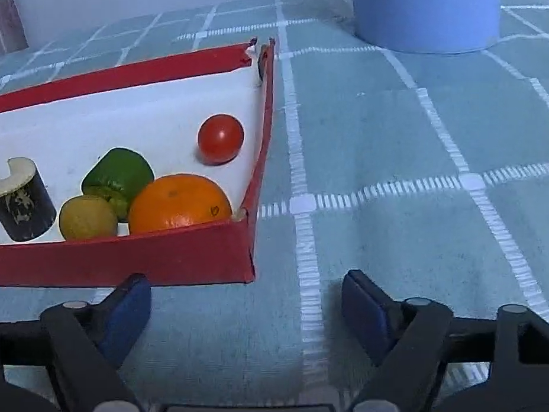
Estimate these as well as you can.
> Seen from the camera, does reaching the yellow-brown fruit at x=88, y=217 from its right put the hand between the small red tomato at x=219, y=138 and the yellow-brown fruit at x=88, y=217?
yes
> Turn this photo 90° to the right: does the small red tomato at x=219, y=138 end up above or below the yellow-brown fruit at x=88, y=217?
below
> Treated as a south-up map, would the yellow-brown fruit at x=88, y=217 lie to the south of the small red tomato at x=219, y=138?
no
